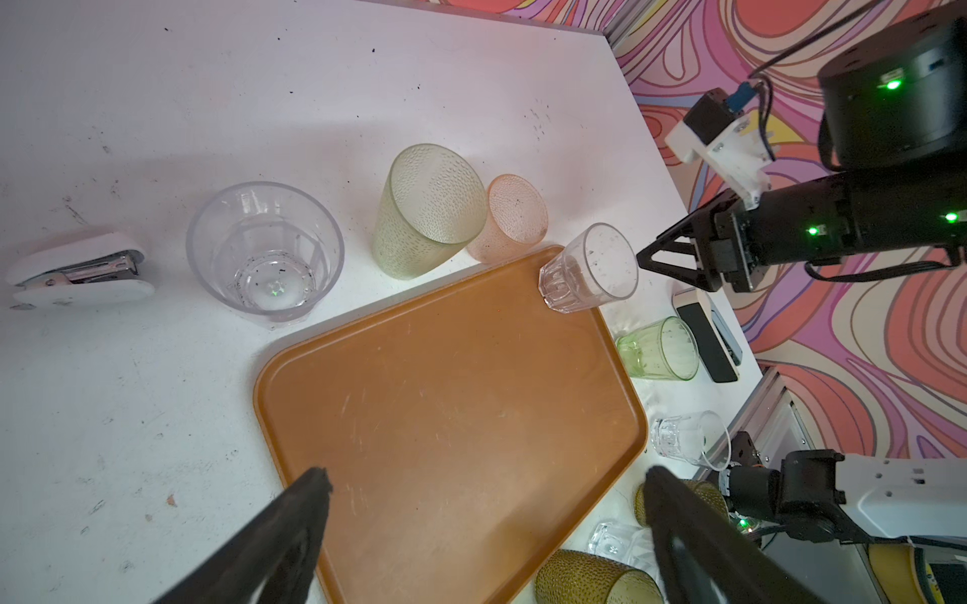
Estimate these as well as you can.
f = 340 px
From the hand's current position, the white stapler at (x=92, y=256) is to the left.
In the pointing direction, the distance still to close between the jaws and the orange-brown rectangular tray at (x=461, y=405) is 193 mm.
The fingertips would come level with the white stapler at (x=92, y=256) after a forward move of 146 mm.
Relative to the jaws, the side-to-side position of the orange-brown rectangular tray is 21 mm to the left.
